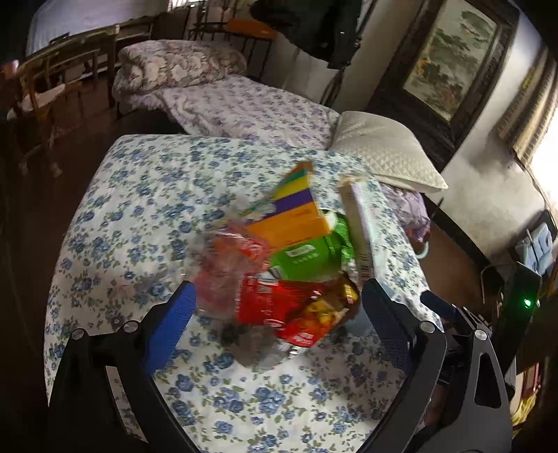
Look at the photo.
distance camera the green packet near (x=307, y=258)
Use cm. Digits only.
19.5
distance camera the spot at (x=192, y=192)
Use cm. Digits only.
24.9
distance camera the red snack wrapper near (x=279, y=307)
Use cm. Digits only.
14.4
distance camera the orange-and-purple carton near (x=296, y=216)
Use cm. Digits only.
17.1
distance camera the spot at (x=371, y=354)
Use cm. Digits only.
18.1
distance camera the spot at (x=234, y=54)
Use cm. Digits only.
111.0
